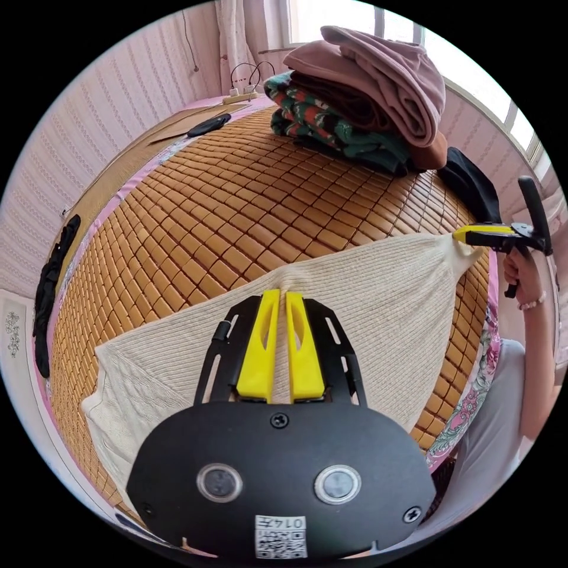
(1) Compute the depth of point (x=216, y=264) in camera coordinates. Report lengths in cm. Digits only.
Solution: 21.8
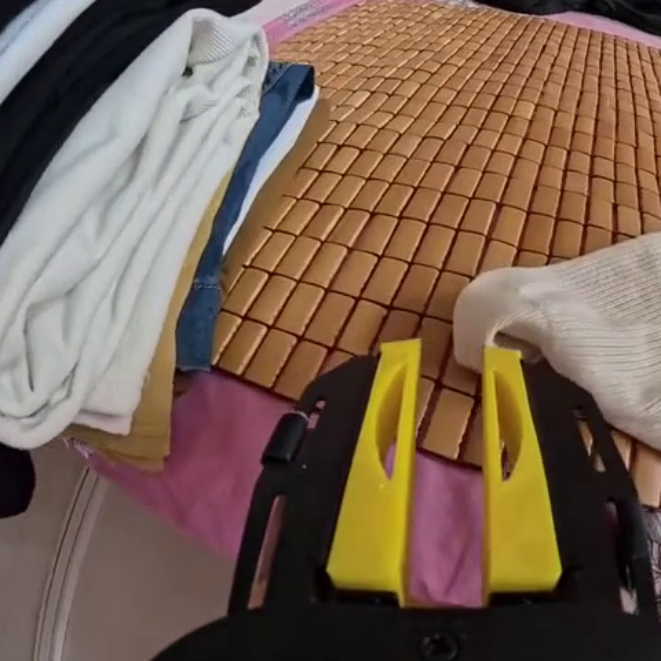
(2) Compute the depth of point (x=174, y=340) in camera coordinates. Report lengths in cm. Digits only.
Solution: 25.5
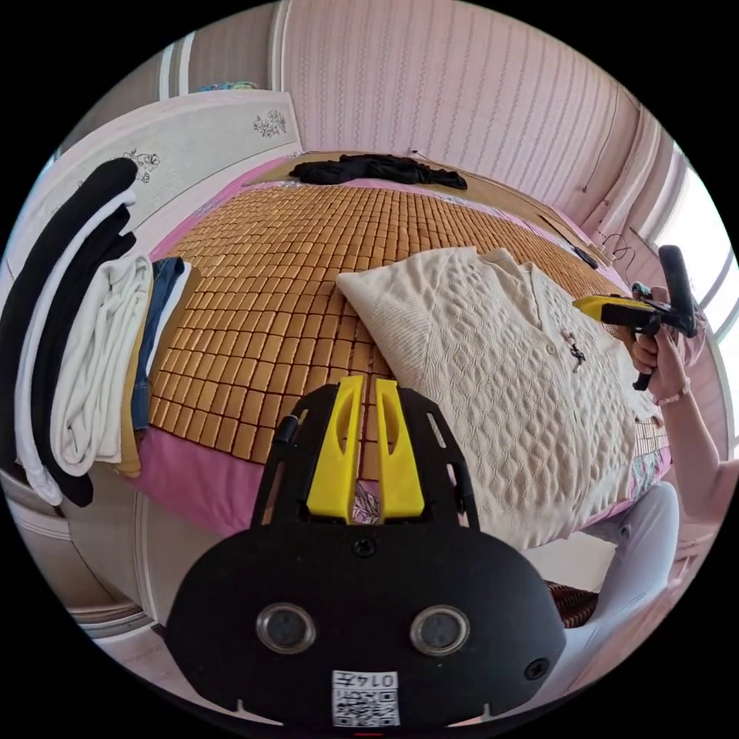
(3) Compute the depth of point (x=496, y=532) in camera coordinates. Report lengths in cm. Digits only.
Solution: 19.4
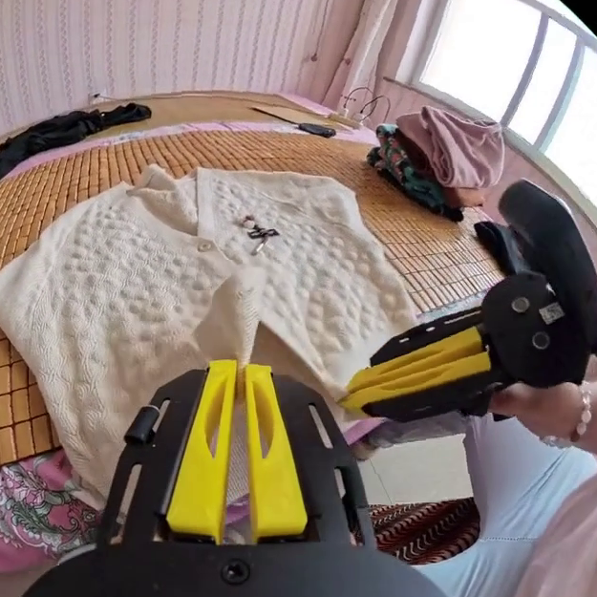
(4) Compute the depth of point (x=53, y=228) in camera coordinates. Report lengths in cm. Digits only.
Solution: 34.4
